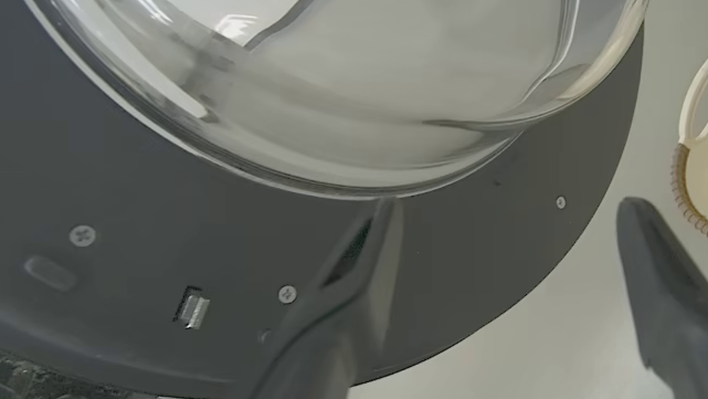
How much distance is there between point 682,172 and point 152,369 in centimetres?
37.3

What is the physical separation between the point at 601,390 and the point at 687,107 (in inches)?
11.13

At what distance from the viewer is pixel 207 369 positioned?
215 mm

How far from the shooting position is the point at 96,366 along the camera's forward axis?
0.663ft

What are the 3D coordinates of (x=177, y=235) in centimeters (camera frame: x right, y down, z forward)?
(-6.0, 1.2, 21.4)

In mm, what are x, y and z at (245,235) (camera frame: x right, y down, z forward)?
(-39, 13, 221)

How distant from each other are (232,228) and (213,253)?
1.1 centimetres

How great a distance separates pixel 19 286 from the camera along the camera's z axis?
196mm

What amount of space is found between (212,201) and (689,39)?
0.596 meters

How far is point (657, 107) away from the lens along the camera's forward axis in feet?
1.886

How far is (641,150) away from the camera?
578mm

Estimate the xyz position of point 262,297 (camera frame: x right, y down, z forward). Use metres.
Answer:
(-0.032, 0.036, 0.222)

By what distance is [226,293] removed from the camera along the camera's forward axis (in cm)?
21.9

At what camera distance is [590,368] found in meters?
0.517

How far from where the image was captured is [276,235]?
224 mm

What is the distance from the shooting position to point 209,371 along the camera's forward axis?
0.707 ft
